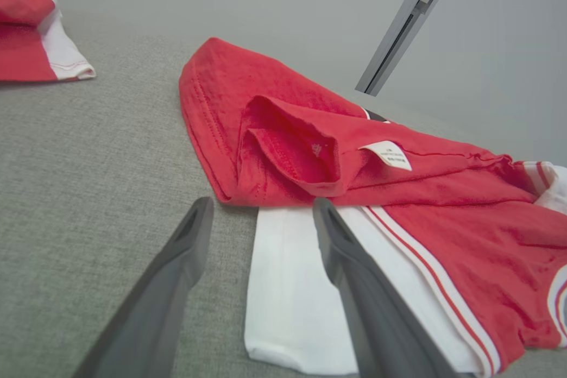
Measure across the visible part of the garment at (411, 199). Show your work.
Physical size ≈ 33.2 cm
Edge pixels: (194, 53), (560, 300)
Size in the image = sqrt((560 - 194)^2 + (300 - 53)^2) = 442 px
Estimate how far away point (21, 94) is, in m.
0.172
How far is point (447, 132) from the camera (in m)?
0.349
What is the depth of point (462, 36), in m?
0.595
